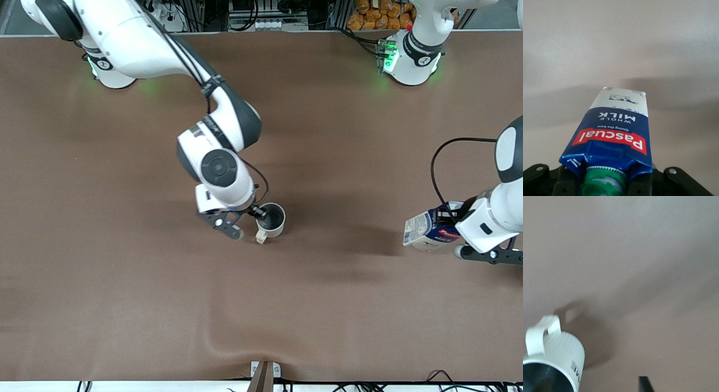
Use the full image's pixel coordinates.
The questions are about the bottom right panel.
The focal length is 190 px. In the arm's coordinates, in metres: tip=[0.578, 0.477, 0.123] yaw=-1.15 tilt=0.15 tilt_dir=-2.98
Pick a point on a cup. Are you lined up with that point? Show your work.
Cup: pixel (566, 353)
Where the gripper would land: (603, 333)
Offset right in the picture ≈ -0.035 m
Offset up in the picture ≈ 0.007 m (measured parallel to the ground, though from here the point appears below the landing spot)
Picture right, in the arm's axes = (cos(yaw), sin(yaw)) = (cos(-1.15), sin(-1.15)) = (0.408, -0.913)
Picture up, in the arm's axes = (-sin(yaw), cos(yaw)) = (0.913, 0.408)
Move = offset right × picture right + offset up × picture up = -0.035 × (0.408, -0.913) + 0.007 × (0.913, 0.408) = (-0.008, 0.035) m
Goal = tip + move = (0.578, 0.477) + (-0.008, 0.035) = (0.570, 0.512) m
Length of the move = √((-0.008)² + 0.035²) = 0.036 m
Lined up (within 0.02 m)? 0.036 ≥ 0.02, so no
